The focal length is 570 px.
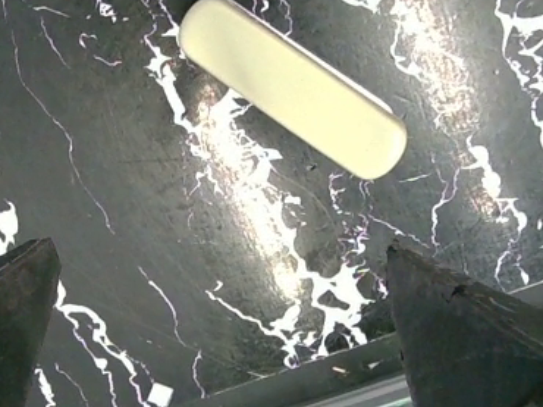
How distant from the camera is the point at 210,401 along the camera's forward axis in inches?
13.64

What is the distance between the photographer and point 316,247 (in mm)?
305

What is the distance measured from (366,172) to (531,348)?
0.153m

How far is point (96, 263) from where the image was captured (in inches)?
12.10

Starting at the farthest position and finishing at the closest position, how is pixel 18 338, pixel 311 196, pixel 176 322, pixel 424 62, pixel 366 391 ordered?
1. pixel 366 391
2. pixel 176 322
3. pixel 311 196
4. pixel 424 62
5. pixel 18 338

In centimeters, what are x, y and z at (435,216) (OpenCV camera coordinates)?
(8.3, 0.6, 30.0)

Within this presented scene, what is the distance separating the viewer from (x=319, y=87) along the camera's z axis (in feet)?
0.744

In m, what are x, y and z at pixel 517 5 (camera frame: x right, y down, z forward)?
(0.111, -0.090, 0.264)

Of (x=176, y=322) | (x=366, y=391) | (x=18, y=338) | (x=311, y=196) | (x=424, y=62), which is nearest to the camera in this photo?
(x=18, y=338)

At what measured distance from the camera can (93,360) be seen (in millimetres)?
329

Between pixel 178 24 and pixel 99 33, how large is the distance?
0.039m

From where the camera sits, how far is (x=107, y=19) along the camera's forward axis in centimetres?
26.3

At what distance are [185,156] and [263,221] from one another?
52 mm

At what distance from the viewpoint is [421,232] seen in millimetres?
303

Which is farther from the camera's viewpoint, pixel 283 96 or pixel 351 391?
pixel 351 391

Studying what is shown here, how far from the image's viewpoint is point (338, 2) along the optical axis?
0.861 ft

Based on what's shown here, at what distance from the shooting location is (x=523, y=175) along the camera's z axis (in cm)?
29.3

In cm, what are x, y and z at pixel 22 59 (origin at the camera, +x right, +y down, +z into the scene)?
(-12.2, -7.1, 26.9)

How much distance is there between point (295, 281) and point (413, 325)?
18.1 centimetres

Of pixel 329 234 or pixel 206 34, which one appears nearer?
pixel 206 34

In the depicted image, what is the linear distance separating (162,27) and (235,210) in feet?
0.324

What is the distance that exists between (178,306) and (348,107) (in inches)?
6.06

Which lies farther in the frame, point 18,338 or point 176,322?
point 176,322
